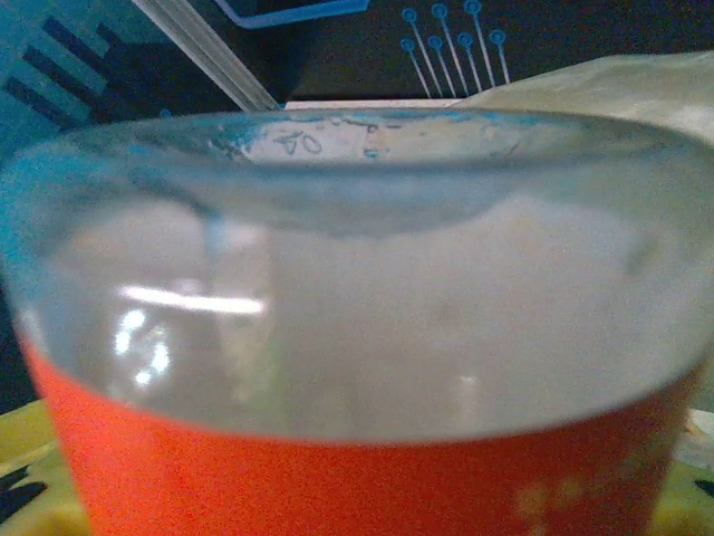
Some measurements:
Give the depth of the point at x=359, y=75 relative to the camera.
Close to 60.8 centimetres.

Less than 31 centimetres from the camera: is that where the point at x=191, y=60 is? Write 1 for yes and 0 for no.
0

the point at x=330, y=68 or the point at x=649, y=34 nearer to camera
The nearer one is the point at x=649, y=34.

How far away does the point at x=113, y=89 sit from the point where this was shot?
Approximately 59.2 centimetres.

For this image, determine the depth of the point at x=348, y=59.
Depth: 58.5 centimetres.

